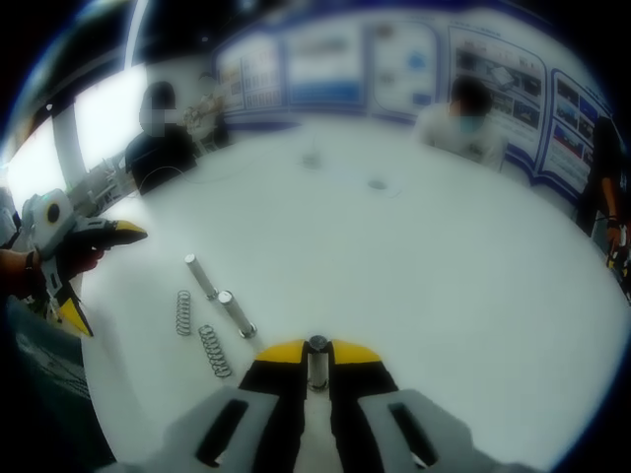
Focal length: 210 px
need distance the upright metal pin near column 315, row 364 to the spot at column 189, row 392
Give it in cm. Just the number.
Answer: 12.6
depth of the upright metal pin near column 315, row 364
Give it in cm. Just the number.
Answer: 11.6
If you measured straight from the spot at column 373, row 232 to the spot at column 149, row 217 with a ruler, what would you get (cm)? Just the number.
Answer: 47.1
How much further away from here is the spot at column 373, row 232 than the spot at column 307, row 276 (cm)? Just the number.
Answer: 5.8
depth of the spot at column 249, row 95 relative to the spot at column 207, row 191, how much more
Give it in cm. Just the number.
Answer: 241.9
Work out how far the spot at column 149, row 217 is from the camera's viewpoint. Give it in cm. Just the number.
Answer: 35.5
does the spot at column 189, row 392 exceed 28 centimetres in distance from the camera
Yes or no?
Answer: no
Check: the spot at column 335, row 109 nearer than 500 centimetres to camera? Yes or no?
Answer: yes
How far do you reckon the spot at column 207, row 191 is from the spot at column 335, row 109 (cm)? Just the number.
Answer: 231.4
